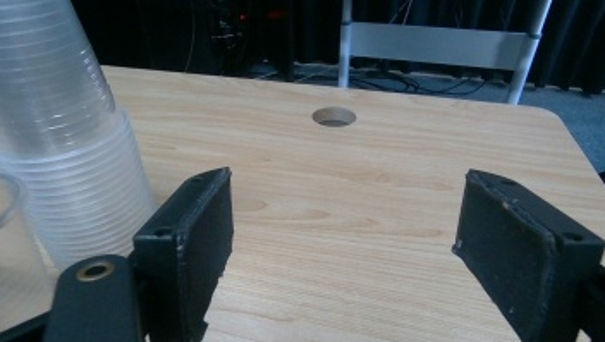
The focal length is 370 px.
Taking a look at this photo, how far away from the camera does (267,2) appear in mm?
2003

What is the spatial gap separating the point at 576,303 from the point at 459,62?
5.687 feet

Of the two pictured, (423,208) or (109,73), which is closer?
(423,208)

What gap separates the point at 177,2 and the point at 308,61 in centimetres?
97.2

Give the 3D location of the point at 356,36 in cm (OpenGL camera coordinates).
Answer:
(23.9, 59.2, -165.5)

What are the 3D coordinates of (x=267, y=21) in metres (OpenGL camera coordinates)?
(-0.192, 0.816, -2.056)

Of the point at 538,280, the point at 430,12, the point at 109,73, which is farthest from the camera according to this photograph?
the point at 430,12

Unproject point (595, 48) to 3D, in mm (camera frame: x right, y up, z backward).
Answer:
(1459, 608, -1834)

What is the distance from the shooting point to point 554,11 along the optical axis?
70.97 inches

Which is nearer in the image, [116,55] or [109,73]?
[109,73]

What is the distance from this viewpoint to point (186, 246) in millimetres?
71

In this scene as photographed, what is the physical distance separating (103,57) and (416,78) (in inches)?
61.24

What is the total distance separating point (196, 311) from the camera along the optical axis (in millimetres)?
78

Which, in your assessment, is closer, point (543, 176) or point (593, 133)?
point (543, 176)

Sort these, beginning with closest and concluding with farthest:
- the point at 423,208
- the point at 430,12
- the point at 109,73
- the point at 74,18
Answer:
the point at 74,18 → the point at 423,208 → the point at 109,73 → the point at 430,12

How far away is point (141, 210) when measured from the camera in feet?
0.782

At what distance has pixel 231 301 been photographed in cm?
22.3

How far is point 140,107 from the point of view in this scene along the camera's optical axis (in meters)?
0.450

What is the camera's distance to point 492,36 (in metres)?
1.503

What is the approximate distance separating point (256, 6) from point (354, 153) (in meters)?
1.901

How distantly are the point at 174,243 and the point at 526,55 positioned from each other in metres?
1.727

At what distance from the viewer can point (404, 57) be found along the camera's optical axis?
1.649 meters

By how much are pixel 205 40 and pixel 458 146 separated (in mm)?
1443
